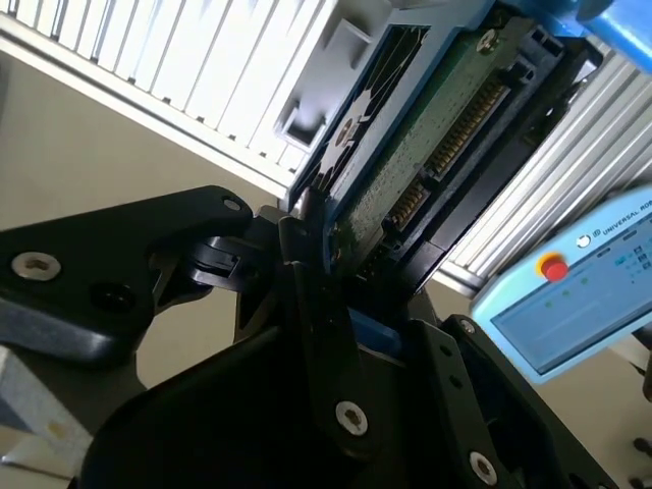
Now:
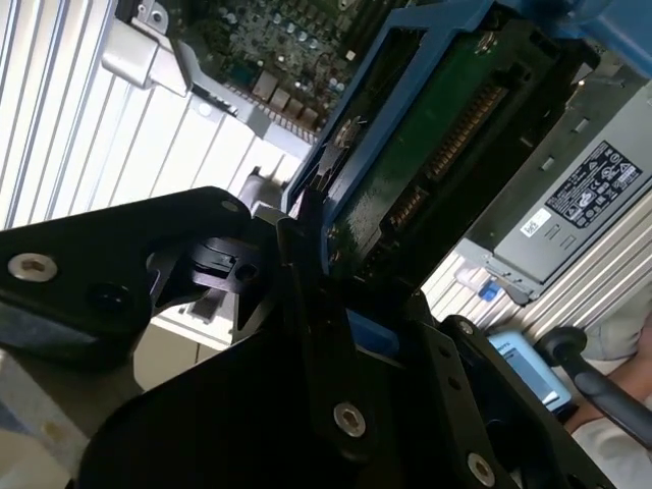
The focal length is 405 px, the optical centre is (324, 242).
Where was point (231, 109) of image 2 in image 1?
out of view
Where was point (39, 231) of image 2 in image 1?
on the gripper
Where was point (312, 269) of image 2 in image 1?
on the gripper
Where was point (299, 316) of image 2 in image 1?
on the gripper
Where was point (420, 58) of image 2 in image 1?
moved
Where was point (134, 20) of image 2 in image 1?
out of view
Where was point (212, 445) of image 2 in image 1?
on the gripper
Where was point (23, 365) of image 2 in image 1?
on the gripper
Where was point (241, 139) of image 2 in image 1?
out of view
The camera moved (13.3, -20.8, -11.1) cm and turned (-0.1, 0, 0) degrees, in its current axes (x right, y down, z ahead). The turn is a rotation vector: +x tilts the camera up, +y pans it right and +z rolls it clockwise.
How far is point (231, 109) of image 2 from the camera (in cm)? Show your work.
Same point in image 1: out of view, so can't triangulate
Depth by eye ≈ 30.9 cm
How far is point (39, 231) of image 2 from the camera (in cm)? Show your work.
Same point in image 1: it moves with the camera, so can't triangulate
Depth by eye ≈ 7.4 cm
